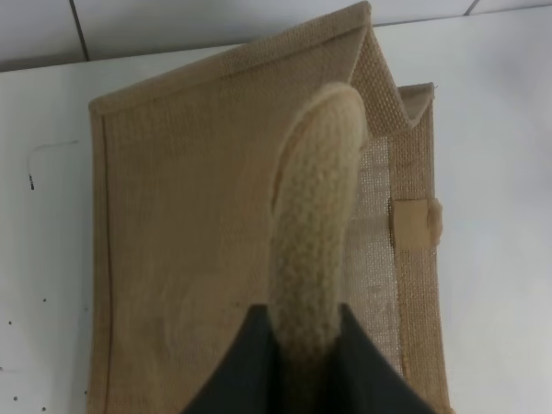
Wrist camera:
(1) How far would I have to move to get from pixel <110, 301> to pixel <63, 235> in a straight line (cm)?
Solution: Approximately 7.8 cm
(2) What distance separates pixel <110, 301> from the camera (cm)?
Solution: Approximately 44.0 cm
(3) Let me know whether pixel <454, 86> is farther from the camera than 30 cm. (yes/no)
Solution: Yes
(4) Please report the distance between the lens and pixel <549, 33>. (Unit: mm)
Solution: Approximately 570 mm
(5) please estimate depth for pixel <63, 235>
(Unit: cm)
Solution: Approximately 47.4 cm
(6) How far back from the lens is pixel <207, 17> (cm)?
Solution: Approximately 50.2 cm
